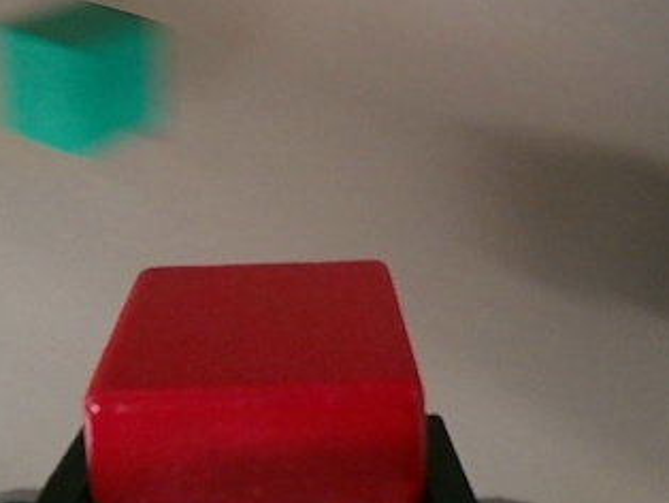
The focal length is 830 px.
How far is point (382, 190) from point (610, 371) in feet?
0.358

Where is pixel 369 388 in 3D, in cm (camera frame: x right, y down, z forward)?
(0.5, 2.0, 12.4)

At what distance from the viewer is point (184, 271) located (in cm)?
16.0

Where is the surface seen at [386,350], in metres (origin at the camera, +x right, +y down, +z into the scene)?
(0.008, 0.015, 0.132)

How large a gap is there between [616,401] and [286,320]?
0.216 metres

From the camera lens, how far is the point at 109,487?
0.414 ft

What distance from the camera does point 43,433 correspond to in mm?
549

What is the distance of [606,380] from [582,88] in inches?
4.51

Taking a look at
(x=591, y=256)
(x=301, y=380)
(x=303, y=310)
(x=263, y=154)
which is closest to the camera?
(x=301, y=380)

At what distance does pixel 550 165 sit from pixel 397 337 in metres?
0.170

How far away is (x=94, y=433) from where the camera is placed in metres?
0.124

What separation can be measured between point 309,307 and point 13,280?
0.387 metres

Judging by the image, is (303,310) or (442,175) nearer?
(303,310)

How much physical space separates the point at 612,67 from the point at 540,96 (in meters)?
0.026

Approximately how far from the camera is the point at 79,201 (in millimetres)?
424

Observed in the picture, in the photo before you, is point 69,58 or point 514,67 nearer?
point 514,67

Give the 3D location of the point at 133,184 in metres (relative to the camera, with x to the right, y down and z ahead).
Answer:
(-0.097, -0.033, 0.398)

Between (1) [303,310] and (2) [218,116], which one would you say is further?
(2) [218,116]

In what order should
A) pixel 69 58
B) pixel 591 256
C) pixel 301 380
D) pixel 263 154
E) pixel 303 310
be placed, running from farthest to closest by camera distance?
1. pixel 263 154
2. pixel 69 58
3. pixel 591 256
4. pixel 303 310
5. pixel 301 380

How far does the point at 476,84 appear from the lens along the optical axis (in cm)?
28.6

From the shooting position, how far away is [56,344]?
0.494m

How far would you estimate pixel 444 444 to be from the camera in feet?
0.478

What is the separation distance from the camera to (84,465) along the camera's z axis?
139mm
